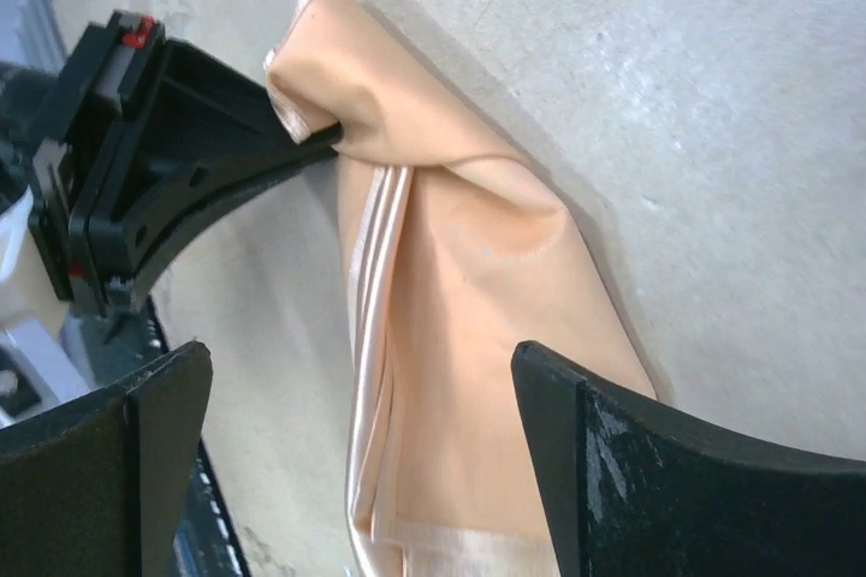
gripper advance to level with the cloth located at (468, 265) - 5 cm
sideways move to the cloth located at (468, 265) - right by 4 cm
